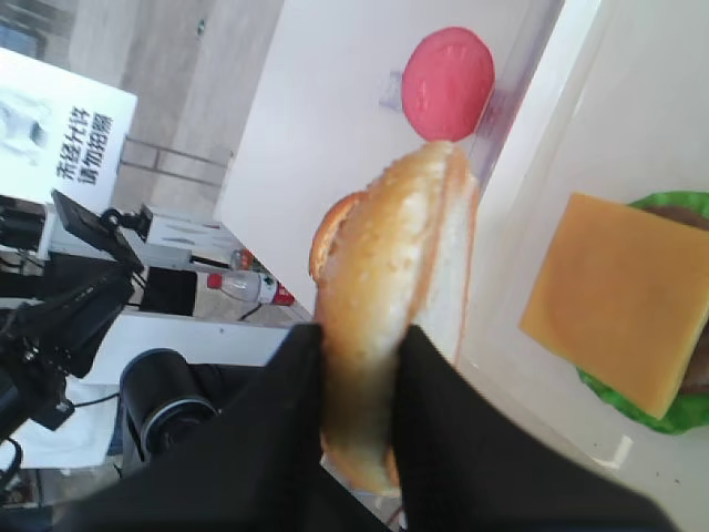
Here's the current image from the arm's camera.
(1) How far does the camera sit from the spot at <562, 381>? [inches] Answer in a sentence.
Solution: The camera is separated from the spot at <562, 381> by 13.3 inches.
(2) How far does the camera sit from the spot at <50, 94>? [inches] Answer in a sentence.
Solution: The camera is separated from the spot at <50, 94> by 101.0 inches.
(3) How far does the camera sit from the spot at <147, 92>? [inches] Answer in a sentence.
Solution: The camera is separated from the spot at <147, 92> by 165.8 inches.
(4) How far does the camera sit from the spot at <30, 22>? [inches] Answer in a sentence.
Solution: The camera is separated from the spot at <30, 22> by 160.0 inches.
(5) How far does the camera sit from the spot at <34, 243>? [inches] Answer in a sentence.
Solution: The camera is separated from the spot at <34, 243> by 57.2 inches.
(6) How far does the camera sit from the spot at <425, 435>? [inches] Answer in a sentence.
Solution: The camera is separated from the spot at <425, 435> by 3.1 inches.
